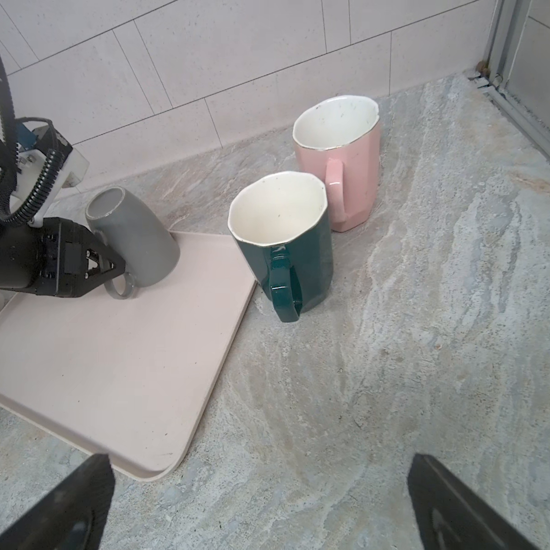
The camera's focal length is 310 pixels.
After a 90-degree clockwise rotation of the image, is the gray mug at (119, 216) positioned below or above the dark teal mug at (278, 218)? above
To make the gray mug at (119, 216) bump the dark teal mug at (278, 218) by a sideways shove, should the shove go leftward or rightward, as the camera sees it? rightward
